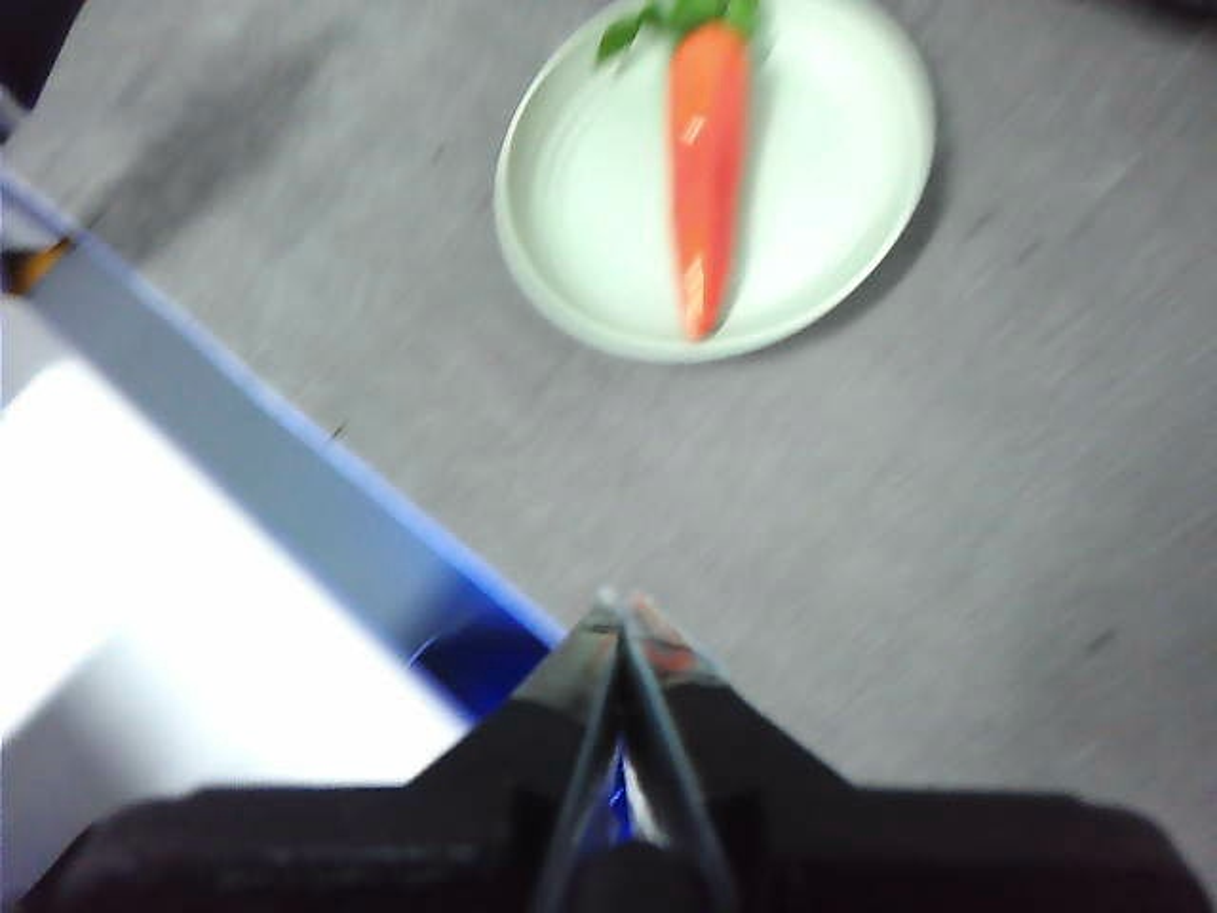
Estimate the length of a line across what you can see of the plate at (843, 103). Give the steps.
True size ~ 20.3 cm
Edge pixels: (497, 180), (925, 180)
Size in the image = 925 - 497 = 428 px
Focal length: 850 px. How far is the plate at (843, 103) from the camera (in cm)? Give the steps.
Distance = focal length * true size / size in the image = 850 * 20.3 / 428 = 40.3 cm
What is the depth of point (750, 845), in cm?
6.3
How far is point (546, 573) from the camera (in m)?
0.38
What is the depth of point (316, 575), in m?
0.40
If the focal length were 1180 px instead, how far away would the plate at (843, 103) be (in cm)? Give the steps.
Distance = focal length * true size / size in the image = 1180 * 20.3 / 428 = 56.0 cm
